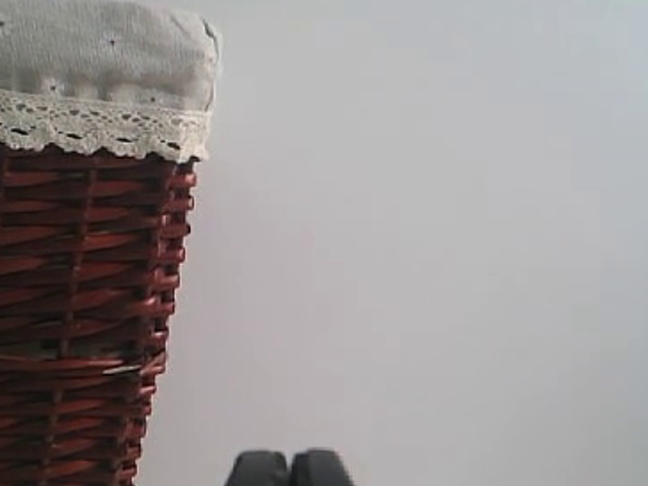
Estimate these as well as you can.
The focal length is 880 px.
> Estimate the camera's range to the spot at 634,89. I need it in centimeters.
Approximately 65.6 cm.
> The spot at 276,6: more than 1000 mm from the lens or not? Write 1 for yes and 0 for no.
0
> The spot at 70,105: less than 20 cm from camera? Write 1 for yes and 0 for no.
0
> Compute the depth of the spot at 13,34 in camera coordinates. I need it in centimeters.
Approximately 38.7 cm.
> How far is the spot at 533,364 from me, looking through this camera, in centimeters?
Approximately 68.9 cm.
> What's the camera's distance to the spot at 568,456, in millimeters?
Approximately 706 mm.
